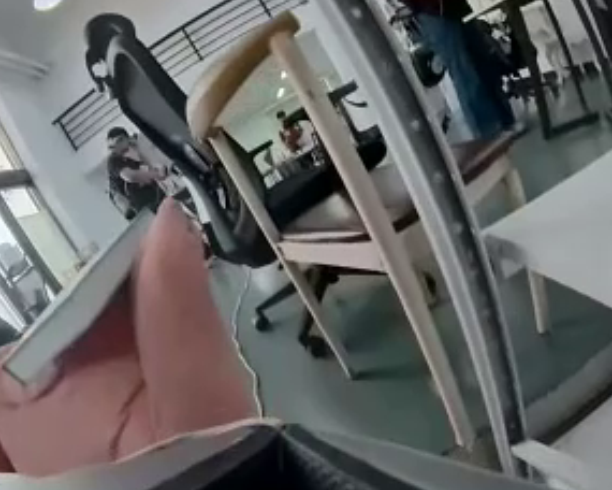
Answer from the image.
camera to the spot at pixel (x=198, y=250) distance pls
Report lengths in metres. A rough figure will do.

Estimated at 0.30 m.

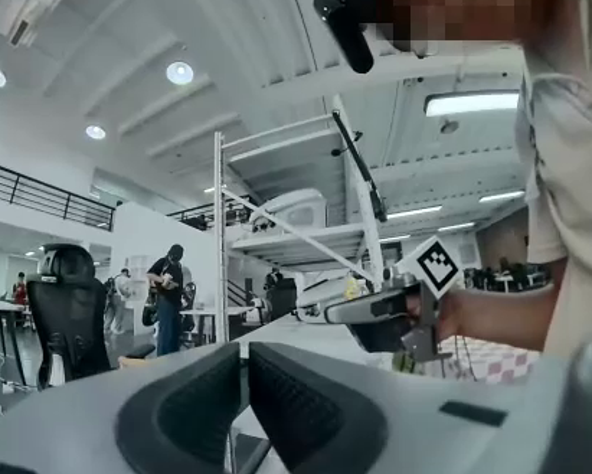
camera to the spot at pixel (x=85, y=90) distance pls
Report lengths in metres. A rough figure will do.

Estimated at 3.11 m.

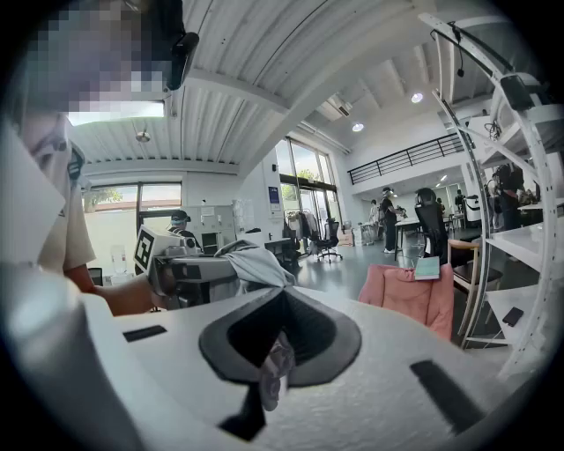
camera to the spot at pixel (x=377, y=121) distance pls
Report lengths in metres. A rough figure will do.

Estimated at 4.51 m.

